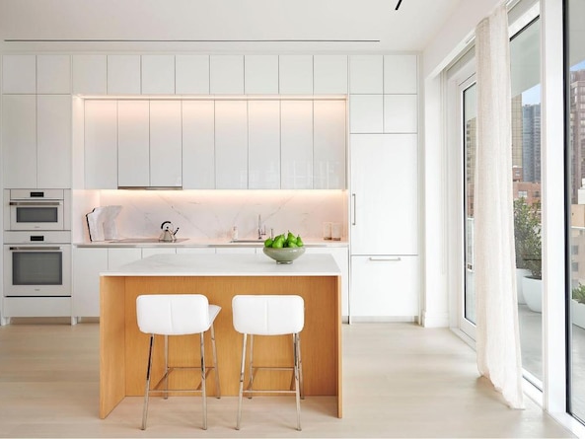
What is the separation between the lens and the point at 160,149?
5.61 metres

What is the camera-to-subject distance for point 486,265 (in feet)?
11.1

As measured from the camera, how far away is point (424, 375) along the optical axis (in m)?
3.74

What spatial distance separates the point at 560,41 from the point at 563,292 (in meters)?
1.50

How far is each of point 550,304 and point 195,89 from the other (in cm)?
409

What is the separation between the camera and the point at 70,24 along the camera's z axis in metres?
4.58

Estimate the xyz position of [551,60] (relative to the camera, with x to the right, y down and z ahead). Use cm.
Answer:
(155, -95, 290)

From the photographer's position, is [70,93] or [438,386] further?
[70,93]

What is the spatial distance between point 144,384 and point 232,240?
2.60 metres

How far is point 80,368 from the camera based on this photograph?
3925mm

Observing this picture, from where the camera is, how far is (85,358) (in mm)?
4181

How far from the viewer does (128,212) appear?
19.5 feet

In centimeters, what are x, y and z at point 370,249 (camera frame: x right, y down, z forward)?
(87, 33, 540)

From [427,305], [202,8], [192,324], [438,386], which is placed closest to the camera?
[192,324]

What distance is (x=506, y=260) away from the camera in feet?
10.3

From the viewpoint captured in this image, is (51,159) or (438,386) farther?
(51,159)

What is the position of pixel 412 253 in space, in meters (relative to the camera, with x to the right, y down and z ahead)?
(1.34, 0.37, 5.40)

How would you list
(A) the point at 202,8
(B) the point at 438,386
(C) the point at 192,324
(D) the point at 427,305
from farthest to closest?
(D) the point at 427,305 → (A) the point at 202,8 → (B) the point at 438,386 → (C) the point at 192,324

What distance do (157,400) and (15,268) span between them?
3.02 metres

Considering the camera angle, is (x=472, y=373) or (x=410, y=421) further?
(x=472, y=373)

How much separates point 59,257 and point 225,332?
9.42 ft

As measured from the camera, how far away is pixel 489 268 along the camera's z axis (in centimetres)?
334

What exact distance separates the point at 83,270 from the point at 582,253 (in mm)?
4729
